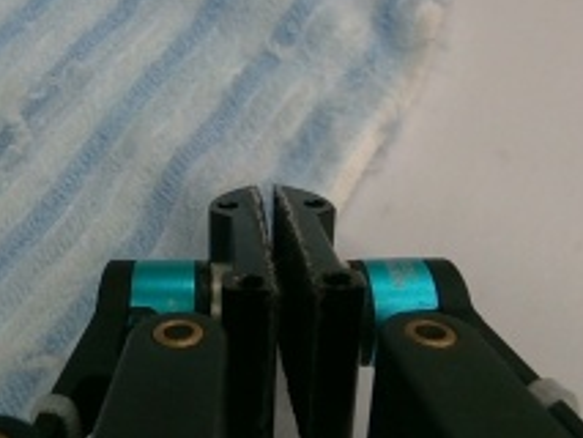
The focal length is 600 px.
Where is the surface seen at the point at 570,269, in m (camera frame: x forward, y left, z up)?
(0.123, -0.053, -0.010)

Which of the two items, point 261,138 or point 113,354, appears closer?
point 113,354

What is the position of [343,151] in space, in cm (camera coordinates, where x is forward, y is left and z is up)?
(12.8, -1.0, 1.4)

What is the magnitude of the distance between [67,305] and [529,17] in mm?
128

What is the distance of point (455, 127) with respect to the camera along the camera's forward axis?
0.14 metres

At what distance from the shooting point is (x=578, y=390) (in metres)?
0.11

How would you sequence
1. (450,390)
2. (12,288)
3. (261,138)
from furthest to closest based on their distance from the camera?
(261,138), (12,288), (450,390)

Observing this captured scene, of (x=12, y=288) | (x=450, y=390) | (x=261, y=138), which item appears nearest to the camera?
(x=450, y=390)

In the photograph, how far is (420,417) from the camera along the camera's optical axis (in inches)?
2.42

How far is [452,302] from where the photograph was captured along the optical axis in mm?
80

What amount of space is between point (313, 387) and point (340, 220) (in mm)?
48

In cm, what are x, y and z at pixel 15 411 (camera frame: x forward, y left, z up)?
(9.1, 4.5, -3.2)

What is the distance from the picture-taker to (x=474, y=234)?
12.3 centimetres

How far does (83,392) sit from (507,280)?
0.276ft

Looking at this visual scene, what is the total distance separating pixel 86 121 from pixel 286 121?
0.04 metres

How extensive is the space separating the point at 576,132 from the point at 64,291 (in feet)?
0.37

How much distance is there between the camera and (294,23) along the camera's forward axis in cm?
14.4

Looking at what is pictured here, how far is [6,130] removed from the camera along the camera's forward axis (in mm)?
119

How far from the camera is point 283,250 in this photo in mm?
91

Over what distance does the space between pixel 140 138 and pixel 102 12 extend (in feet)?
0.13

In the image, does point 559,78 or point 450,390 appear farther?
point 559,78

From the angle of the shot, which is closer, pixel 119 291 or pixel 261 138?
pixel 119 291

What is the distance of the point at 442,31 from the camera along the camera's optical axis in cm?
14.9
